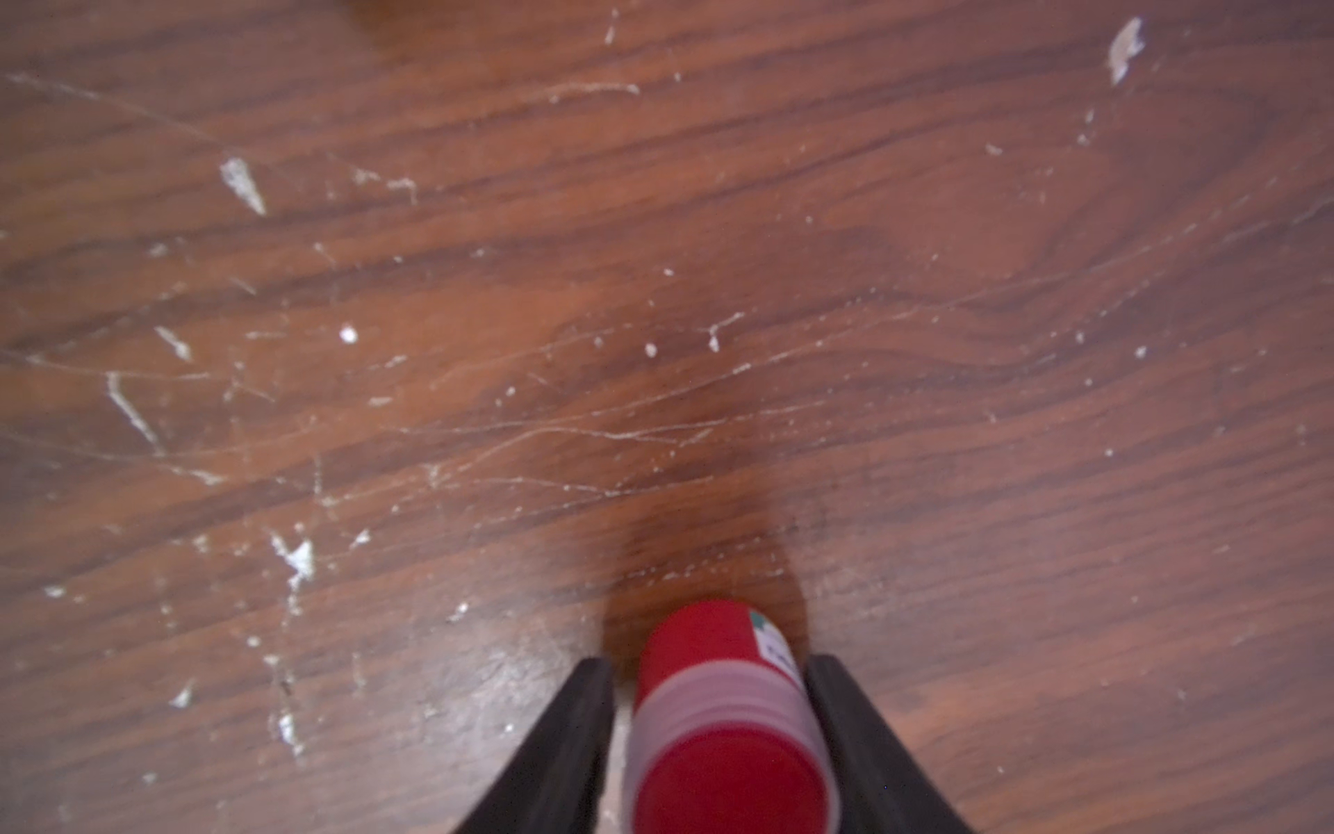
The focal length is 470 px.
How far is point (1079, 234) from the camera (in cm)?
9.8
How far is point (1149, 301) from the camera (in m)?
0.100
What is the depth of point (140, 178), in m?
0.086
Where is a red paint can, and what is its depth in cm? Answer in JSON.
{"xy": [725, 751], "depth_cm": 6.8}
